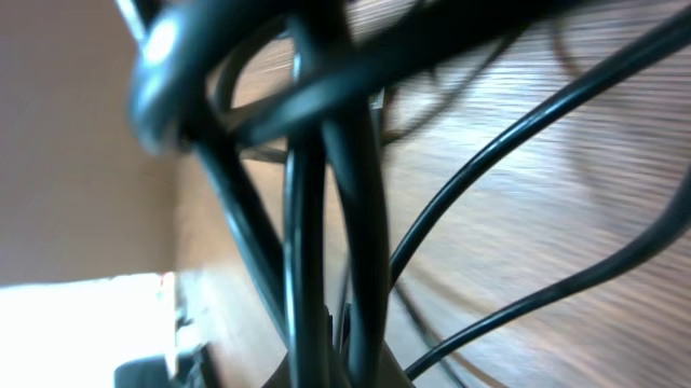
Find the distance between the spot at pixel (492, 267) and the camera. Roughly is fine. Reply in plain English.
0.13 metres from the camera.

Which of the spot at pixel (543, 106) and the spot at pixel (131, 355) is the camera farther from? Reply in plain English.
That's the spot at pixel (131, 355).

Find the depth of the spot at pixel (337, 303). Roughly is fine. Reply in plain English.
That's 0.22 metres.

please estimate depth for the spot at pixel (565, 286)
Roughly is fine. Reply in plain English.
0.11 metres from the camera.

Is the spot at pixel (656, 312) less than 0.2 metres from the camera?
yes

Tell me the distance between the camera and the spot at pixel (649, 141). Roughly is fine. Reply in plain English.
Roughly 0.09 metres from the viewpoint.

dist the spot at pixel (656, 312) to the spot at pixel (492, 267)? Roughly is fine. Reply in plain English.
I get 0.05 metres.

